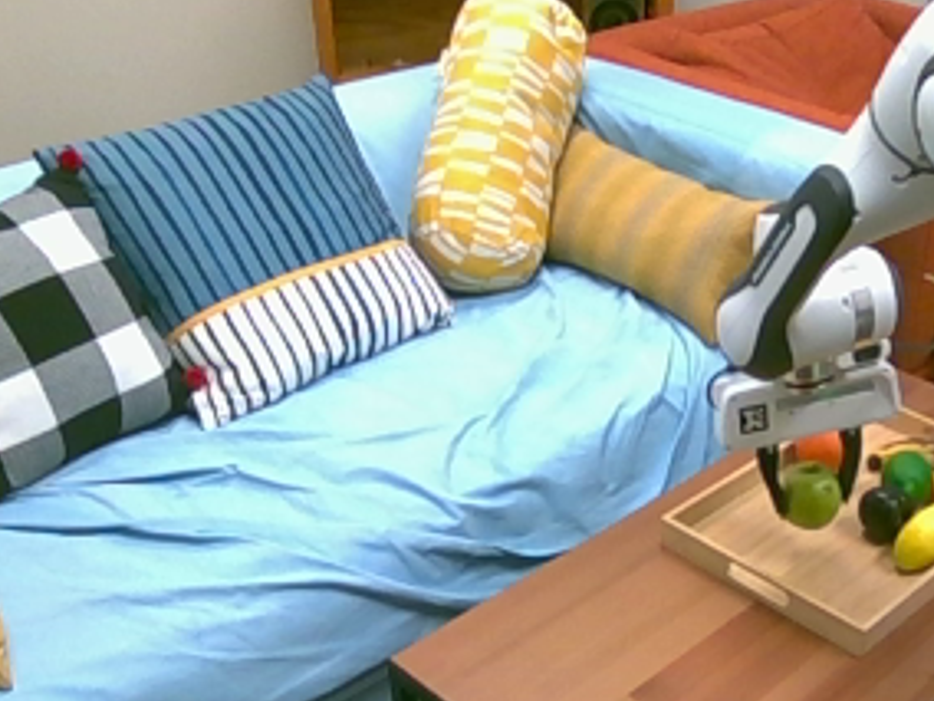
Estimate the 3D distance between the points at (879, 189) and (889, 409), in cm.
40.3
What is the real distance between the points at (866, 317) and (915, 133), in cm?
25.3
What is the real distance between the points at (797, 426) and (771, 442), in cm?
3.3
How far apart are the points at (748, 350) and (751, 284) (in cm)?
6.1
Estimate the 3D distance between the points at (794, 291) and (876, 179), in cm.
12.9
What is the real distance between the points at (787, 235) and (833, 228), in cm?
5.7
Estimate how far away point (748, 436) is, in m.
1.379
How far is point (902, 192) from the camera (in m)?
1.023
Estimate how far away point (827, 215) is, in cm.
105.5
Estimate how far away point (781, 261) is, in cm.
112.0
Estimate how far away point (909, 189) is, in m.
1.020
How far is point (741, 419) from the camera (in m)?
1.368
